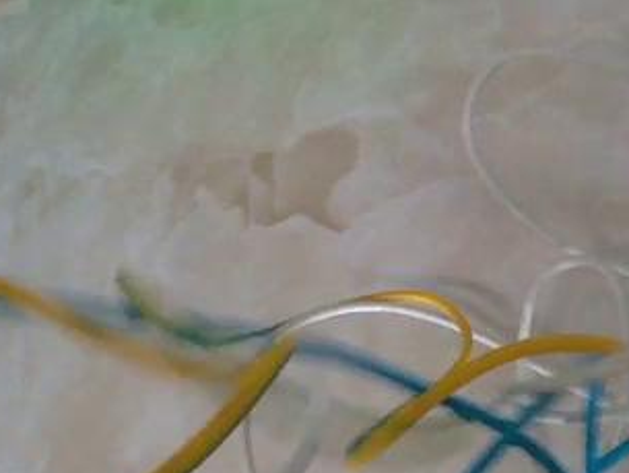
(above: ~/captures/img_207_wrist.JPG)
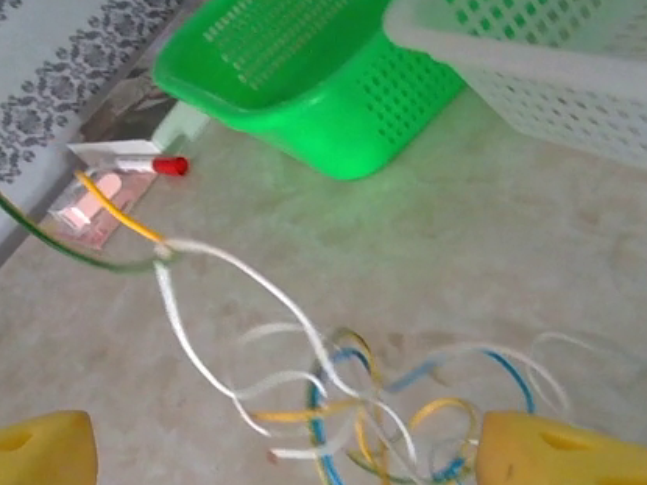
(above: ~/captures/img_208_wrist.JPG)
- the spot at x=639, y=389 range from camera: 25 cm
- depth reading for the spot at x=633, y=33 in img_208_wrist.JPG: 37 cm
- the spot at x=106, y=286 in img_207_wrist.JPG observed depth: 25 cm
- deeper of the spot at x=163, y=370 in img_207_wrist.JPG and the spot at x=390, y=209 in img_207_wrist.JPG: the spot at x=163, y=370 in img_207_wrist.JPG
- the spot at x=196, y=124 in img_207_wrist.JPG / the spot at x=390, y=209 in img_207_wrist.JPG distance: 9 cm
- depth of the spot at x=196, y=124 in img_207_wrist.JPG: 25 cm
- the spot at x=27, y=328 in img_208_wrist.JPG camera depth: 53 cm
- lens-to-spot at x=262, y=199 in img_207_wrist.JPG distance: 21 cm
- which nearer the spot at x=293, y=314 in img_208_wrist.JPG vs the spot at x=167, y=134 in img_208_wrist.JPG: the spot at x=293, y=314 in img_208_wrist.JPG
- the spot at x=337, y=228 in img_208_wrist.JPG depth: 41 cm
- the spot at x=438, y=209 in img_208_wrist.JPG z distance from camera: 37 cm
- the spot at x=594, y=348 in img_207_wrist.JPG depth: 13 cm
